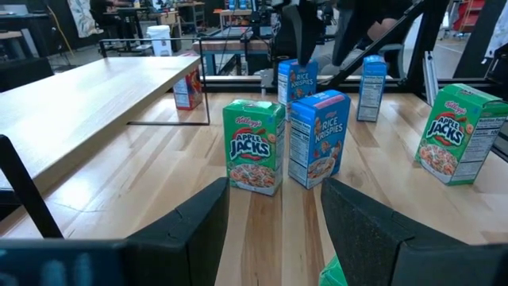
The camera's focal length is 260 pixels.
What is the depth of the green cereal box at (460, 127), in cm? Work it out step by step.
True size ≈ 12.9 cm
Edge pixels: (436, 176), (479, 90)
Size in the image = sqrt((479 - 436)^2 + (176 - 90)^2) = 96 px
Distance from the camera = focal length * true size / size in the image = 260 * 12.9 / 96 = 34.9 cm
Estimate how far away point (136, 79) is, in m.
0.369
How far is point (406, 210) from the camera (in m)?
0.325
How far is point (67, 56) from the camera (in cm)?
424.2
